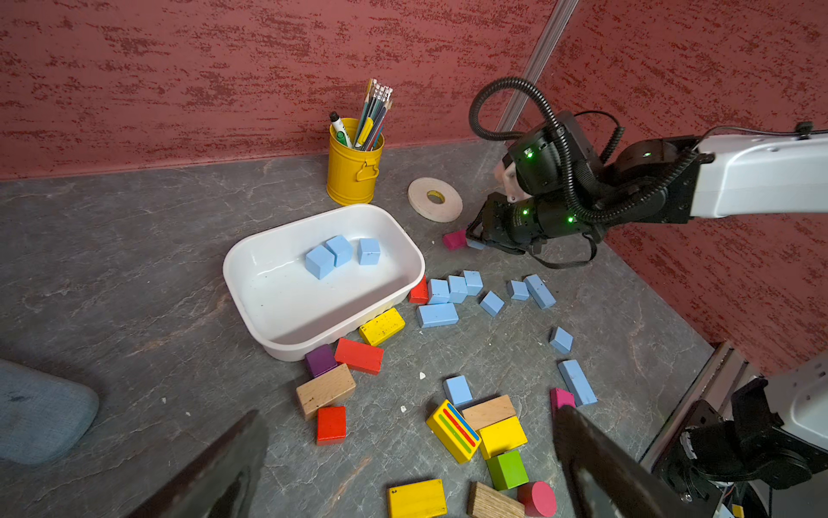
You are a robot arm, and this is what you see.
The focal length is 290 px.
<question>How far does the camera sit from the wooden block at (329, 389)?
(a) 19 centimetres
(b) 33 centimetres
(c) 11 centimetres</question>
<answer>b</answer>
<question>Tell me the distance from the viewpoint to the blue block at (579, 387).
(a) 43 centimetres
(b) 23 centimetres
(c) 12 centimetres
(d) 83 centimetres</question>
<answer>a</answer>
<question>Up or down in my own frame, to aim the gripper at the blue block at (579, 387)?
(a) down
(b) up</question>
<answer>a</answer>
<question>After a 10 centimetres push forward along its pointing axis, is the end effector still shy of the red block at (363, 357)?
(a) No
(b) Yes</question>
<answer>b</answer>
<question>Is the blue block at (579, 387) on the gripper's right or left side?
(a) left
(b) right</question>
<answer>b</answer>
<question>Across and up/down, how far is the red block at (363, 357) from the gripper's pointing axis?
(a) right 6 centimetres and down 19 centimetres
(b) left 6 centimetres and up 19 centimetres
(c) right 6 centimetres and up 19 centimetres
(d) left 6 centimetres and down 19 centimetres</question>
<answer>d</answer>
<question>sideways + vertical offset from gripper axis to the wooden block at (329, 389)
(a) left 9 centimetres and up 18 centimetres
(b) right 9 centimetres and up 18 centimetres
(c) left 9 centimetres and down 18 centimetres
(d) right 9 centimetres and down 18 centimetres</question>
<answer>c</answer>
